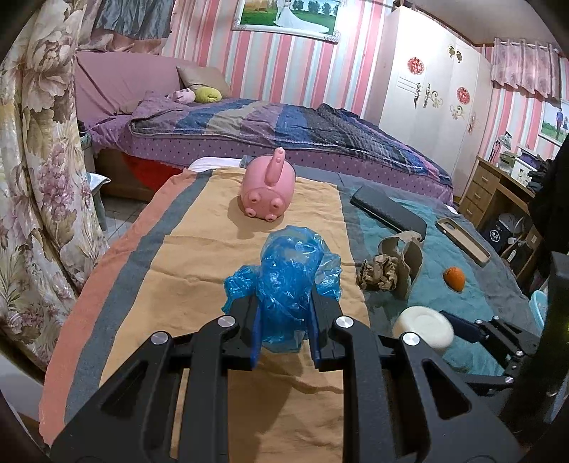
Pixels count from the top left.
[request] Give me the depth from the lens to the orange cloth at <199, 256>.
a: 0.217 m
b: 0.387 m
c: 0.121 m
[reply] a: 0.217 m
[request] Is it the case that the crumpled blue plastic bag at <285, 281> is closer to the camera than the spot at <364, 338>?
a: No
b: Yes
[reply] a: No
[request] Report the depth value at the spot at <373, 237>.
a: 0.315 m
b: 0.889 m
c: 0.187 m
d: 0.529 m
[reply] a: 0.315 m
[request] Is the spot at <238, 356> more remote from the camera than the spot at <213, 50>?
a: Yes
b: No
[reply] b: No
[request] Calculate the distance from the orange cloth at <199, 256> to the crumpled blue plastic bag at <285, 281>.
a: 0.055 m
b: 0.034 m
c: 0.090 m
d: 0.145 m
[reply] d: 0.145 m
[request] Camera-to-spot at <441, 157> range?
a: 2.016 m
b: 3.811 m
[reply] a: 2.016 m
